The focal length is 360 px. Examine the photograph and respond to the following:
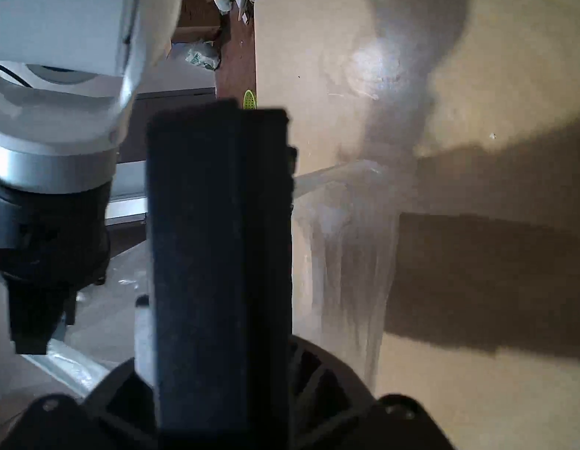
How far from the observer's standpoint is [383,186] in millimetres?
370

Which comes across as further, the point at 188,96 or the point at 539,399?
the point at 188,96

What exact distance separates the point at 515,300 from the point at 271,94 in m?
0.48

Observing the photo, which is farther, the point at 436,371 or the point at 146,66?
the point at 436,371

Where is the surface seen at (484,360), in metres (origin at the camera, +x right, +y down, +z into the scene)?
(0.157, 0.107, 0.285)

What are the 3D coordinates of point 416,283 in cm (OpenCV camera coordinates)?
(12.2, 5.5, 35.1)

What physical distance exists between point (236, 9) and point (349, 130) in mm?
3037

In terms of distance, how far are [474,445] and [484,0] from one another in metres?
0.35

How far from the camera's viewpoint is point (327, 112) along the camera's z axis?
45.6 centimetres

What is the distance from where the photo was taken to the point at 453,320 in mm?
313

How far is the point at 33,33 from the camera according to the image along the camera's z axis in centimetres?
12.4

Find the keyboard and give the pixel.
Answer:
(217, 256)

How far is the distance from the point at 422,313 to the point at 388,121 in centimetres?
18.6

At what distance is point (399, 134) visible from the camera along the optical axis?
344 millimetres

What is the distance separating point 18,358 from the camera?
192.8 centimetres

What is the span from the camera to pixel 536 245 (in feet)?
0.77

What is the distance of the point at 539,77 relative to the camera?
0.701 feet

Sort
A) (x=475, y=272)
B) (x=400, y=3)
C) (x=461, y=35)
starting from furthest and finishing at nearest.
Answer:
(x=400, y=3) > (x=475, y=272) > (x=461, y=35)
